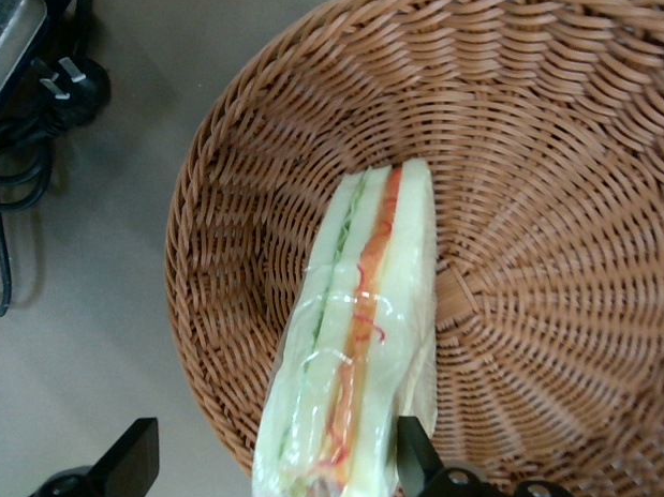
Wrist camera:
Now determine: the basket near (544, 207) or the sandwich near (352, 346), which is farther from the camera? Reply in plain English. I'd go with the basket.
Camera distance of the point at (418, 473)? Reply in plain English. Depth: 4.6 inches.
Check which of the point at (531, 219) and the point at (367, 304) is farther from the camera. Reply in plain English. I'd go with the point at (531, 219).
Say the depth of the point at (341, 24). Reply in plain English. Maybe 6.8 inches.
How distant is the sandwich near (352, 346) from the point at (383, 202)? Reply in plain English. roughly 2.7 inches
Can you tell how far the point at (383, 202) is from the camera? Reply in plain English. Estimated at 7.6 inches.
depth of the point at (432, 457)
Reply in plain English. 4.6 inches or so.
